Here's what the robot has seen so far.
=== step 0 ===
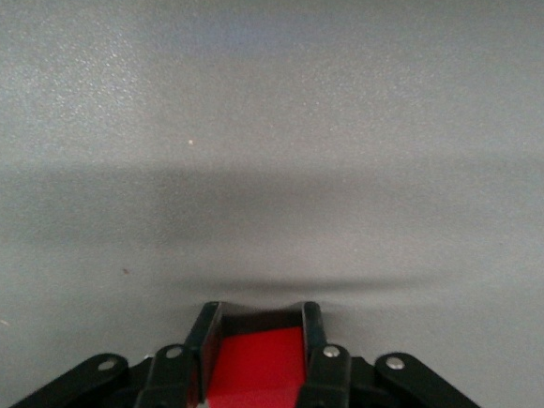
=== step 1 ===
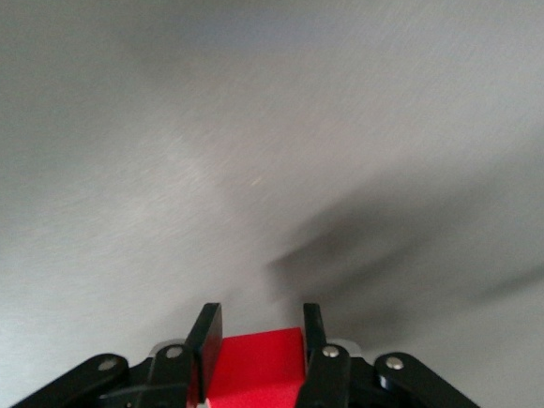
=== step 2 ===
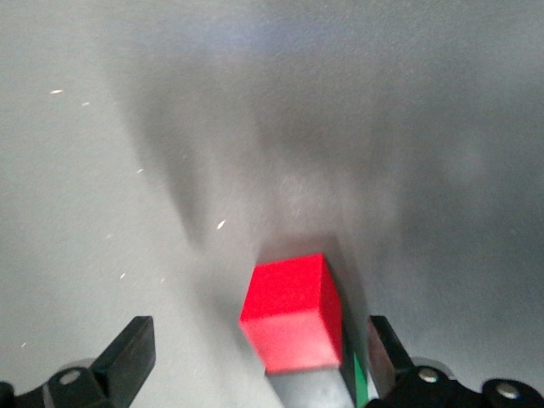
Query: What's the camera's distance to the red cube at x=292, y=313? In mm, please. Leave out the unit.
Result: 136
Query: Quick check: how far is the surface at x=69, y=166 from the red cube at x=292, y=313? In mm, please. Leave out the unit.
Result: 116
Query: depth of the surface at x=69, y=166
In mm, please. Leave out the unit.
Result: 161
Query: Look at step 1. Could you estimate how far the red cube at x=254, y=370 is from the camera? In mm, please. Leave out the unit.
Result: 129
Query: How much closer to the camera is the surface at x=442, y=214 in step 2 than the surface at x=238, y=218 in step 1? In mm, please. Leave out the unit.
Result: 24
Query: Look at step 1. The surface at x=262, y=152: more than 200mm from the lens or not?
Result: No
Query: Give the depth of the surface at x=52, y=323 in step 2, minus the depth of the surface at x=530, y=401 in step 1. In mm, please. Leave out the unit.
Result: 48
